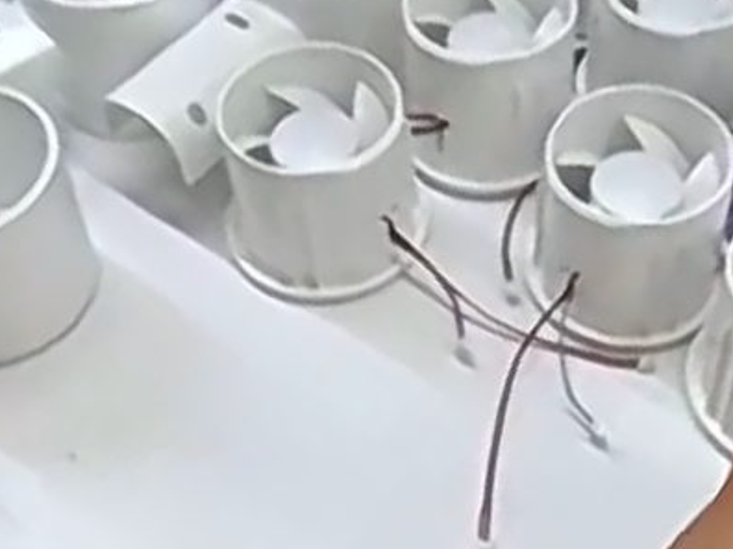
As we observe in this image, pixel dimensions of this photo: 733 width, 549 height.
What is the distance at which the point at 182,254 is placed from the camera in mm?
436

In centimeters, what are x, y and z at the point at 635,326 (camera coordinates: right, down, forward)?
(7.4, 1.4, 40.3)

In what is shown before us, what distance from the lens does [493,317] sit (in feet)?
1.360

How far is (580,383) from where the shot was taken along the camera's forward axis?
39.5 cm

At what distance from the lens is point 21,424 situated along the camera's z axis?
40.9 centimetres

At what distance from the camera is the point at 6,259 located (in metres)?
0.427

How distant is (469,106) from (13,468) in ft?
0.527

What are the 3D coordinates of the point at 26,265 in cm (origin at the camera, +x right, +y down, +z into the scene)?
(-9.5, -0.3, 42.8)

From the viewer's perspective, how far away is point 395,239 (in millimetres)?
422

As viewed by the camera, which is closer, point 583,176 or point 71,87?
point 583,176

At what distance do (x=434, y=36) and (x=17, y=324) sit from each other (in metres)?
0.145

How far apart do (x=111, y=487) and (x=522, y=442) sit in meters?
0.109

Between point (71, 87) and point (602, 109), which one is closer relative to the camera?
point (602, 109)

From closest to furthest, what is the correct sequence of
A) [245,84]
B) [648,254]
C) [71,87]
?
1. [648,254]
2. [245,84]
3. [71,87]

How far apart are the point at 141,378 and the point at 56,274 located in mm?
40

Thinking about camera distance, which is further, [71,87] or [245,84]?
[71,87]

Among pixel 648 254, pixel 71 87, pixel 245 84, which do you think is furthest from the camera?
pixel 71 87

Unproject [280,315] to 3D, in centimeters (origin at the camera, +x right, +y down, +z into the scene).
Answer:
(-2.4, 1.2, 42.3)

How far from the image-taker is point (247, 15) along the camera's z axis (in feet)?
1.442

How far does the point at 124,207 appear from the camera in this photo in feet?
1.449

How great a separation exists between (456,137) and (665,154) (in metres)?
0.066

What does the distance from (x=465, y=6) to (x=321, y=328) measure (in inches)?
4.26

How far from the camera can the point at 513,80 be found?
418 millimetres
